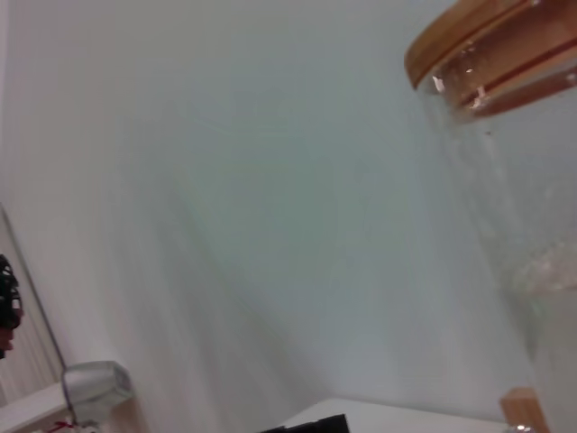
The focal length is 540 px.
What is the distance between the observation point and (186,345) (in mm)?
1264

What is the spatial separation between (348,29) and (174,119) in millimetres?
458

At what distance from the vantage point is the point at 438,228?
0.570 meters

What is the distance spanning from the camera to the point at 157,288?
128.8 centimetres

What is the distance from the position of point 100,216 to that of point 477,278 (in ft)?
3.721

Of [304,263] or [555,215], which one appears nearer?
[555,215]

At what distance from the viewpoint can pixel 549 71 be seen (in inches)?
7.61

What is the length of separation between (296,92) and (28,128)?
1343 mm

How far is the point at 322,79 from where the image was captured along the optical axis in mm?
635

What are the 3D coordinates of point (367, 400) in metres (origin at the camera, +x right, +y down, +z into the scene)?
(0.102, 0.256, 0.769)

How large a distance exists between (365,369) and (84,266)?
4.083 ft

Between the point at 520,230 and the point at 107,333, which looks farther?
the point at 107,333

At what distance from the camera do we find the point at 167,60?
35.64 inches

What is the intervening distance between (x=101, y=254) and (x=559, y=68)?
1.506 metres

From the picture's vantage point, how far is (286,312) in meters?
0.870

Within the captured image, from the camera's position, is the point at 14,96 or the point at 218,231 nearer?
the point at 218,231

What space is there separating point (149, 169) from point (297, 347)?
19.06 inches

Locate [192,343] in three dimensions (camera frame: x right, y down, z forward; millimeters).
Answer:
(-230, 280, 1230)

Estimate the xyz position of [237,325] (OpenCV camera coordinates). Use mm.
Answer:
(-107, 200, 1023)

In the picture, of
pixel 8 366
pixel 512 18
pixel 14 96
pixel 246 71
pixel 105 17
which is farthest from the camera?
pixel 8 366

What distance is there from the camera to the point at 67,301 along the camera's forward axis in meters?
2.082

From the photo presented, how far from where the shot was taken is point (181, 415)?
144.8cm

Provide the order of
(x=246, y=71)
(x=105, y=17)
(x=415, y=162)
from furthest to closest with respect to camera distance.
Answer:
(x=105, y=17) > (x=246, y=71) > (x=415, y=162)
